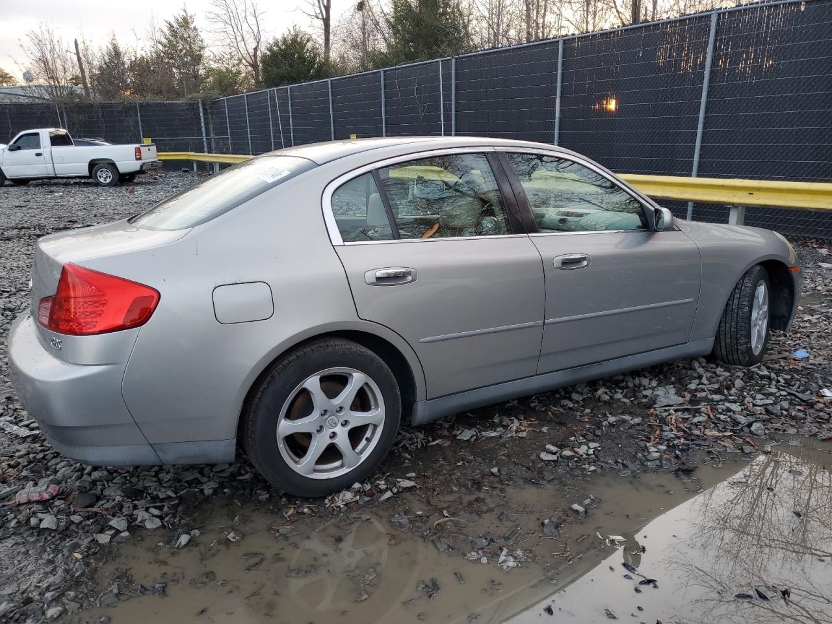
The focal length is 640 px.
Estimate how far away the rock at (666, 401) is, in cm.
397.5
